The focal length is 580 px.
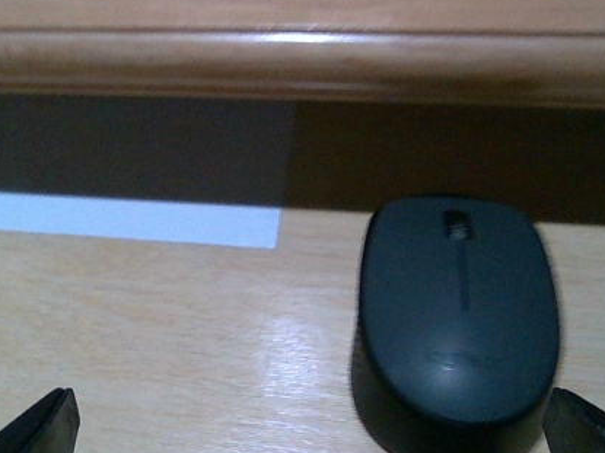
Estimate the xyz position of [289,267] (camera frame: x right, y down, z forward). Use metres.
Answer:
(-0.005, 0.015, 0.209)

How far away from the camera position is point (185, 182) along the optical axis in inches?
9.11

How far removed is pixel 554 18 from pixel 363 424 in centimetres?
12.3

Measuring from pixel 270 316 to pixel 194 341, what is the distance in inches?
1.08

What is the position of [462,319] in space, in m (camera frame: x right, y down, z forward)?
(0.044, 0.026, 0.164)

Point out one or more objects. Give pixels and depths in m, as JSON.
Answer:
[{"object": "mouse", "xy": [457, 329], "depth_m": 0.162}, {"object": "pale pull-out shelf", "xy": [76, 343], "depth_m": 0.196}]

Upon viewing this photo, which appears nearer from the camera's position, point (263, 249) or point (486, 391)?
point (486, 391)

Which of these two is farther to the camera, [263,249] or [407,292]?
[263,249]

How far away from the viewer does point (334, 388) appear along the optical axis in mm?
184

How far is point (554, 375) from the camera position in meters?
0.159

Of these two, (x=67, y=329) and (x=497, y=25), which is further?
(x=67, y=329)

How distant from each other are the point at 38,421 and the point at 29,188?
175 mm

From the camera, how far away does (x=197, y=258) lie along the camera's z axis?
21.2 cm

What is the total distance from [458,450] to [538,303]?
0.048 m

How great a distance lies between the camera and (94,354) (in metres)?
0.193

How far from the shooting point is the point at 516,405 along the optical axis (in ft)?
0.498

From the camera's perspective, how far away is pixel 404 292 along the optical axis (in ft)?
0.565

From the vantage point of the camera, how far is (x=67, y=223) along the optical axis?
0.734ft
